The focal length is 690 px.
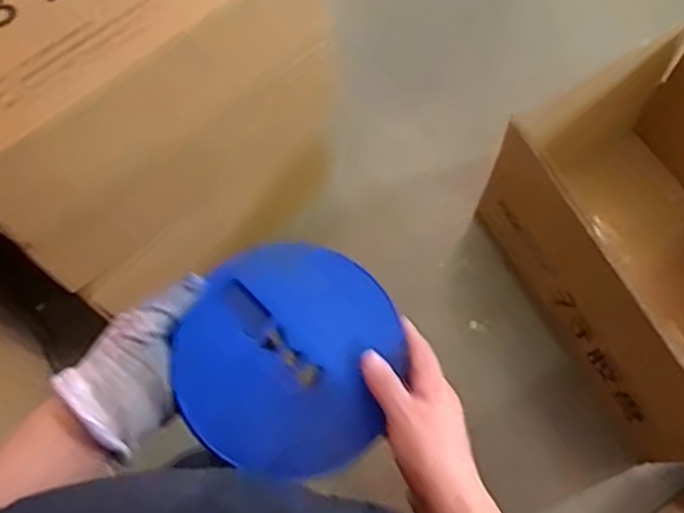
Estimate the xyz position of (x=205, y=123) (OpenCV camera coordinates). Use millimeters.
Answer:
(-207, -202, 1047)

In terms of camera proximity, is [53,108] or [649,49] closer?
[53,108]

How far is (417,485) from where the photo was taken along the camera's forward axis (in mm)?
444

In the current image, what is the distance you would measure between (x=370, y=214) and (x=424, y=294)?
0.211 metres

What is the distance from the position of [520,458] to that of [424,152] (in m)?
0.995

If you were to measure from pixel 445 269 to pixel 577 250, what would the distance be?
11.49 inches

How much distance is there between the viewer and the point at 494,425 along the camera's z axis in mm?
1440

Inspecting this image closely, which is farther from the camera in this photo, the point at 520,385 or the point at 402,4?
the point at 402,4

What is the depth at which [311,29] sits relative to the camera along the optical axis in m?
1.028

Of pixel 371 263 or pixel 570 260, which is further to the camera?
pixel 371 263

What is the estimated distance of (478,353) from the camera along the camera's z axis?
1.477 metres

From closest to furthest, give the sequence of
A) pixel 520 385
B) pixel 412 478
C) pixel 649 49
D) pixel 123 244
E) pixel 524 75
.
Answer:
pixel 412 478, pixel 123 244, pixel 649 49, pixel 520 385, pixel 524 75

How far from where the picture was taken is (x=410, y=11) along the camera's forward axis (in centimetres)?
201.5

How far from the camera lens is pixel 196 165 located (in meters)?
1.106

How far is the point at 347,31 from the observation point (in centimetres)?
206.3

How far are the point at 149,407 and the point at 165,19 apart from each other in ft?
1.807

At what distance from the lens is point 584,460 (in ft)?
4.546

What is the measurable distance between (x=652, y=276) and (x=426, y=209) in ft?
1.814

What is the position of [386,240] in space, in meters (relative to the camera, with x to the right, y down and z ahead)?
(0.098, -0.035, 1.505)

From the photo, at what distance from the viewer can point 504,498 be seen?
1411 millimetres

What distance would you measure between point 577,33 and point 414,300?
97.4 centimetres

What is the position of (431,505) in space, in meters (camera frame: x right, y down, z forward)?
(0.056, 0.156, 0.434)

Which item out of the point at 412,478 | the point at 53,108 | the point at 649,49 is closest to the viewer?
the point at 412,478
